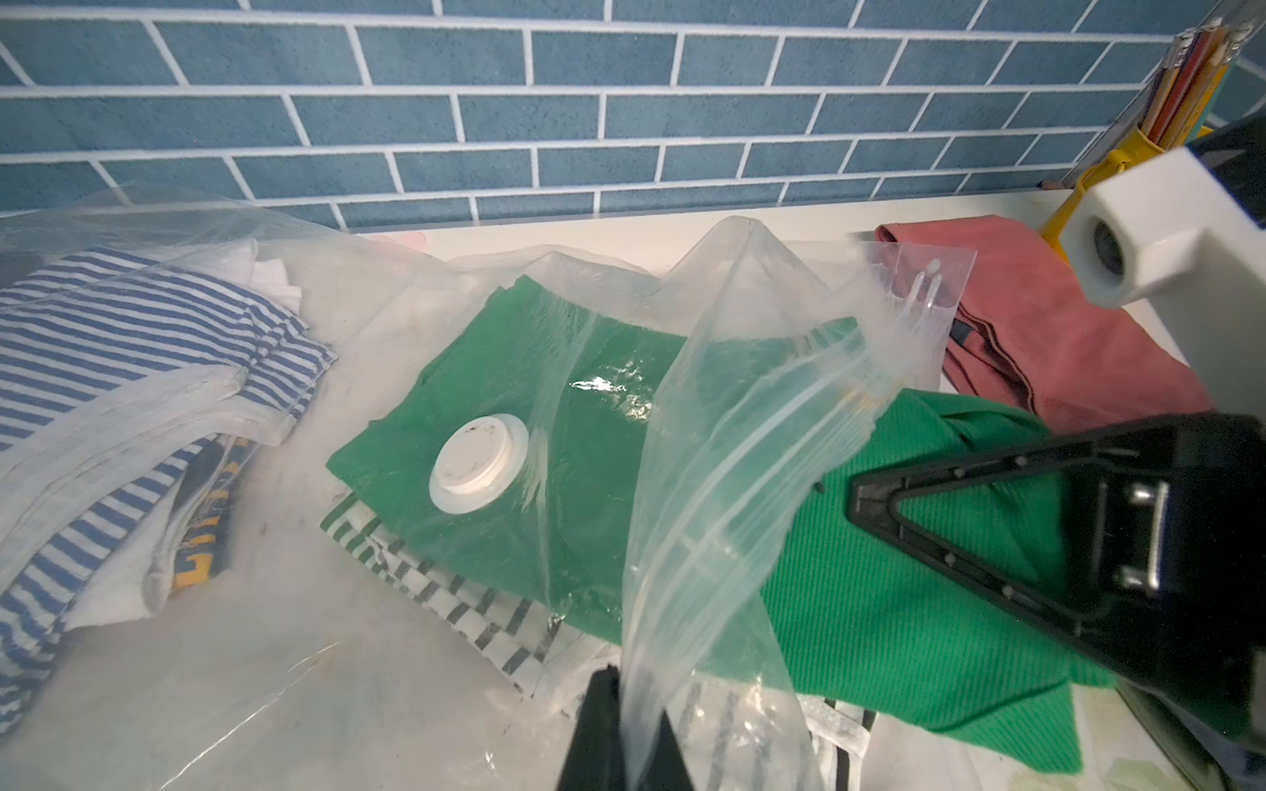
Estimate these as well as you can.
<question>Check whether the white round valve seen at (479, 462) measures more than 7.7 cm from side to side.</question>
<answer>No</answer>
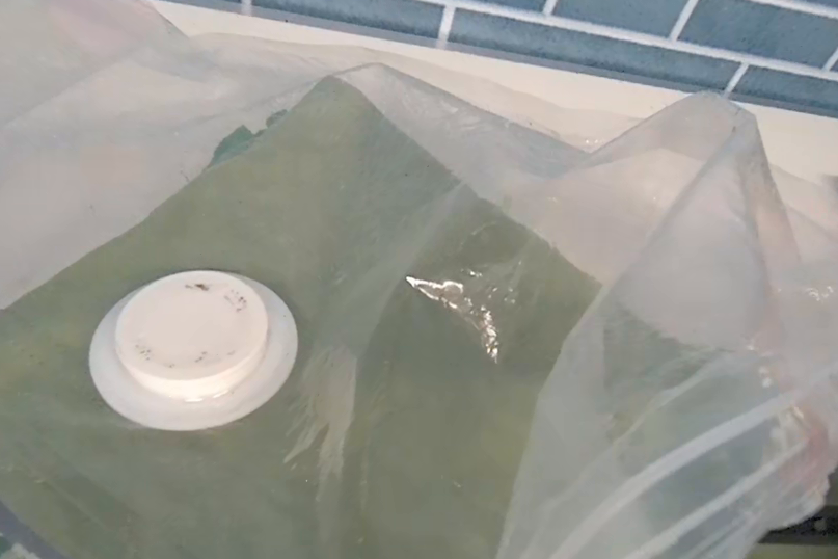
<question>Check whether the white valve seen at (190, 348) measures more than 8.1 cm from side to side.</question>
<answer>No</answer>
